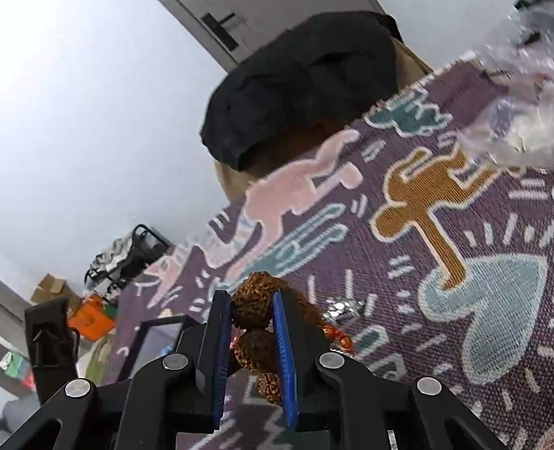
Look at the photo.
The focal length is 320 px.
Question: The spot at pixel (95, 345) vs the spot at pixel (136, 226): is the first one farther from the camera?
Answer: Yes.

Question: Work out how far the spot at pixel (76, 69) is from the camera's viewpoint. Answer in m. Reply in plain English.
Answer: Seen from the camera, the spot at pixel (76, 69) lies at a depth of 1.34 m.

Question: How far does the spot at pixel (298, 108) sit from the spot at pixel (136, 226)? Answer in m. Reply in plain English.
Answer: From the spot at pixel (136, 226) to the spot at pixel (298, 108) it is 1.54 m.

Question: So how far away from us is the spot at pixel (196, 109) in this picture? Answer in m. Reply in plain English.
Answer: The spot at pixel (196, 109) lies at roughly 1.59 m from the camera.

Question: Does the spot at pixel (298, 108) appear deeper in the image than the spot at pixel (29, 331)?
Answer: Yes.

Question: What's the 3D distance the spot at pixel (95, 345) to the spot at pixel (76, 69)? Answer in m. Reply in plain English.
Answer: Taking depth into account, the spot at pixel (95, 345) and the spot at pixel (76, 69) are 2.22 m apart.

